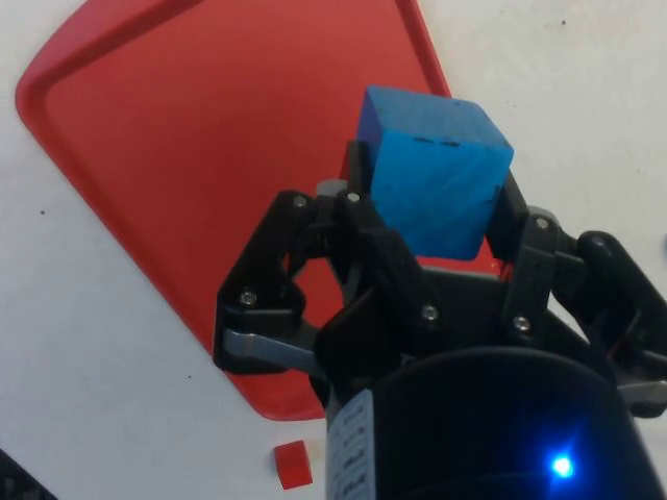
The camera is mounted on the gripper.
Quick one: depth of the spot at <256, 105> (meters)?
0.439 m
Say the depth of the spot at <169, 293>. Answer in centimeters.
49.7 cm
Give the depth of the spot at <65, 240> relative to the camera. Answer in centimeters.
46.8 cm
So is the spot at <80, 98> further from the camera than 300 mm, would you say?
Yep
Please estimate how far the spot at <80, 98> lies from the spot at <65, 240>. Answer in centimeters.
10.9 cm
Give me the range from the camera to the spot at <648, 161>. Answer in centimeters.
51.7 cm
